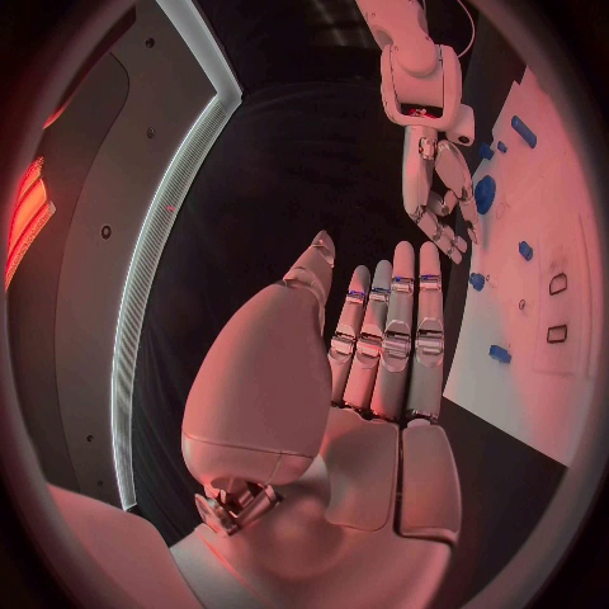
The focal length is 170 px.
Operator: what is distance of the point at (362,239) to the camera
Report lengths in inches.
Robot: 20 in
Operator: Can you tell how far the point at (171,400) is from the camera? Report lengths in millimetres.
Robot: 634 mm
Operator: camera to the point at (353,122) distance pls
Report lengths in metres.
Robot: 0.60 m
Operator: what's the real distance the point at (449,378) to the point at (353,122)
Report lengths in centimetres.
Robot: 86 cm
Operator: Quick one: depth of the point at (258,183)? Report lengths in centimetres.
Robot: 69 cm
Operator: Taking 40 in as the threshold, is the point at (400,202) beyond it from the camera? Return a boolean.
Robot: false
